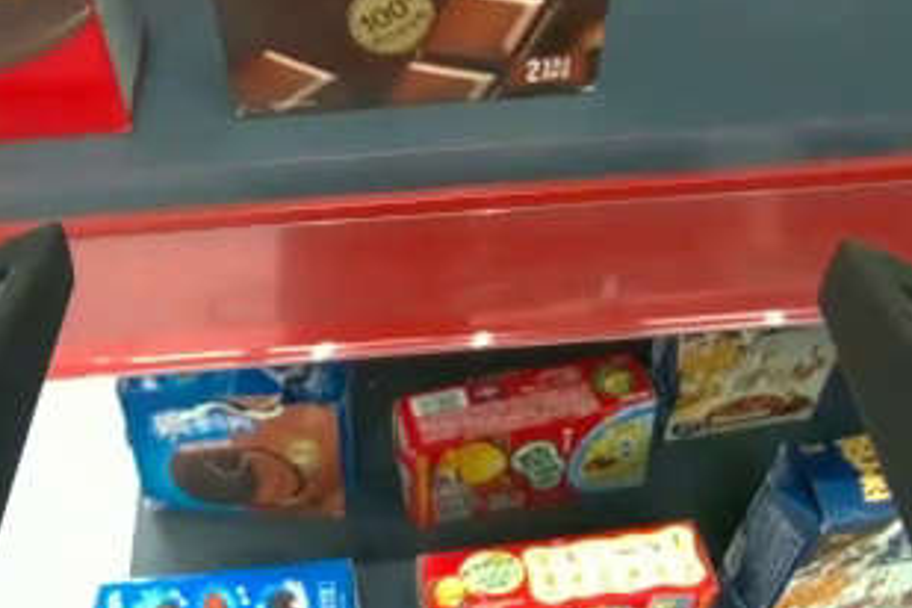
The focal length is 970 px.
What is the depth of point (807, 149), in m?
0.233
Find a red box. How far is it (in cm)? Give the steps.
Location: (517, 441)
Edge pixels: (398, 460), (654, 418)
Apparent span = sqrt((654 - 398)**2 + (460 - 418)**2) = 259 px
Real span ~ 14.8 cm
Distance from the camera = focal length * real span / apparent span = 970 * 14.8 / 259 = 55.4 cm
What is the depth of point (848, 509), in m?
0.446
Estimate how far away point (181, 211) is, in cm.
22.8
